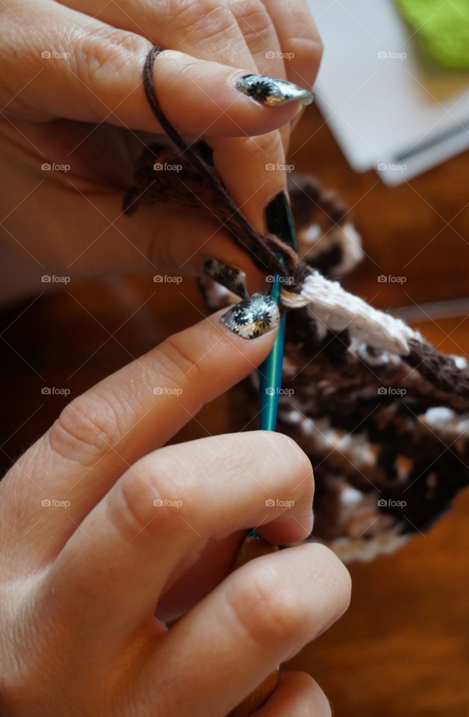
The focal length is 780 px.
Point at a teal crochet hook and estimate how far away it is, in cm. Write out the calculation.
Position in the image: (276, 355)
Edges: (268, 430), (282, 191)
Span in the image = √((282 - 268)² + (430 - 191)²) = 239 px
Actual span ≈ 5.5 cm
Distance from the camera = focal length · actual span / span in the image = 780 · 5.5 / 239 = 17.9 cm
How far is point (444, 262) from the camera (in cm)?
22.2
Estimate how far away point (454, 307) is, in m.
0.217
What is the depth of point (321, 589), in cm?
14.3
